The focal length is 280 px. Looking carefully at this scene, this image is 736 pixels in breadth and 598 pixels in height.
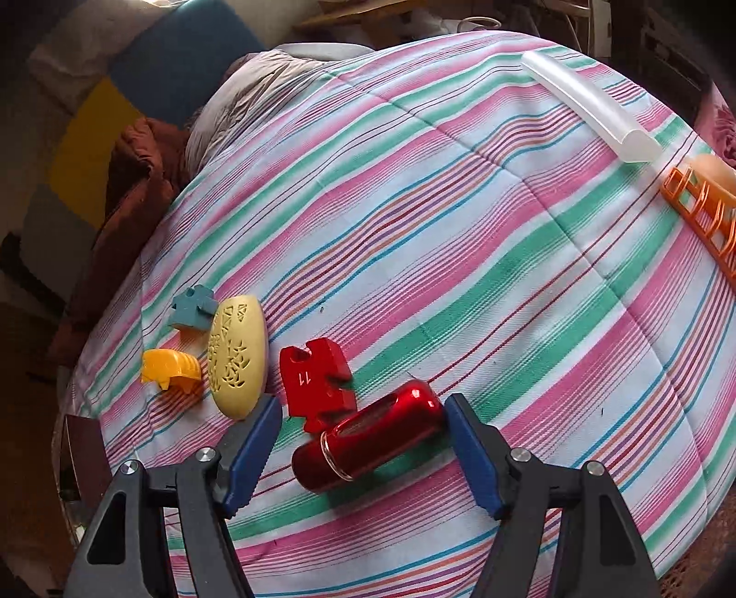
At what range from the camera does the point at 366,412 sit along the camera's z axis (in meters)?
0.110

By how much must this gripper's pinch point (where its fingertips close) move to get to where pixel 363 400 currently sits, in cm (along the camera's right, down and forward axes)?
(0.0, 0.2, 0.5)

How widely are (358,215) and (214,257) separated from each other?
5.17 inches

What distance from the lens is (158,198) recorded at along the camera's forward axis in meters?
0.241

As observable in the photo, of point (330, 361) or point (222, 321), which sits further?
point (222, 321)

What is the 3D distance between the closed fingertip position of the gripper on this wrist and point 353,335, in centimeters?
3.5

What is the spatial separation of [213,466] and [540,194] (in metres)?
0.197

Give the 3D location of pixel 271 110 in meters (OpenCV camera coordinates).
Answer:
(-0.115, -0.269, 0.273)

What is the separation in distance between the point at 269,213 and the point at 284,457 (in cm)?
17.5

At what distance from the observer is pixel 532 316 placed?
0.372 feet

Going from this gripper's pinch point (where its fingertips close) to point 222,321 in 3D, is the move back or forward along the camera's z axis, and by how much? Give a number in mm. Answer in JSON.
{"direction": "forward", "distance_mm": 25}

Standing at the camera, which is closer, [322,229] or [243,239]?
[322,229]

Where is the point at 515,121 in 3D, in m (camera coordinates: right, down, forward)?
(0.114, -0.148, 0.147)

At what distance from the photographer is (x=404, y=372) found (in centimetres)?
13.1

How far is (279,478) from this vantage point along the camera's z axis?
136 millimetres

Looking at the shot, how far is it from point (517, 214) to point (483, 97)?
5.29 inches

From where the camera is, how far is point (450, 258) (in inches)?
5.47

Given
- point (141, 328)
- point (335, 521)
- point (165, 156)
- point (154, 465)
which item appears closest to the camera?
point (335, 521)

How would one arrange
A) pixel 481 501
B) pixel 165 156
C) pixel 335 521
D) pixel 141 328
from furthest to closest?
pixel 165 156 > pixel 141 328 > pixel 335 521 > pixel 481 501

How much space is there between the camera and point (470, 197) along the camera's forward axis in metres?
0.144

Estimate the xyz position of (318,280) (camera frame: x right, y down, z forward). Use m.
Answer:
(-0.026, -0.024, 0.166)

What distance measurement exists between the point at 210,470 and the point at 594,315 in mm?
167

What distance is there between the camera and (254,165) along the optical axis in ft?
0.771

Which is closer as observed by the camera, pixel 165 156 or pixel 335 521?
pixel 335 521

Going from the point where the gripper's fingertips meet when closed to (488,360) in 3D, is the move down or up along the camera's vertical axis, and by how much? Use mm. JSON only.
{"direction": "up", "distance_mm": 19}

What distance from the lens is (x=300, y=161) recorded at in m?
0.209

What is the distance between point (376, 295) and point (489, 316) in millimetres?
59
